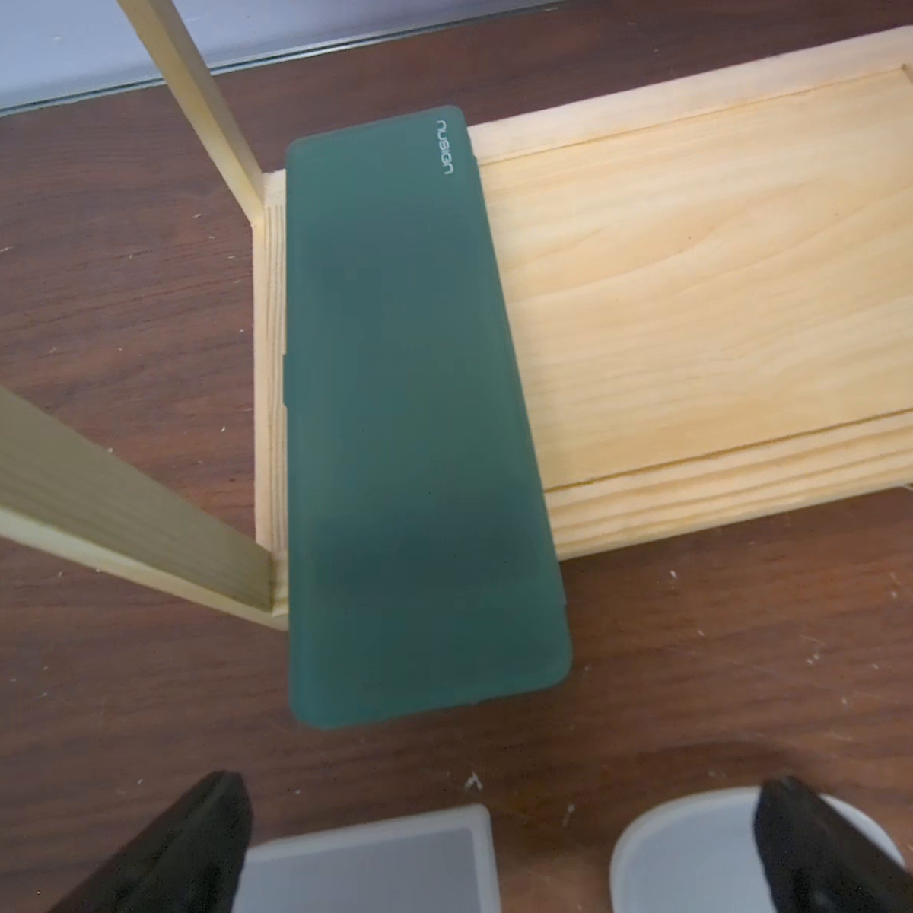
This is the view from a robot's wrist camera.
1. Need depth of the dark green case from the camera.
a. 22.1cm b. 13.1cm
b
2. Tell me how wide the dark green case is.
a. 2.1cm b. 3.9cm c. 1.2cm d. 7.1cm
d
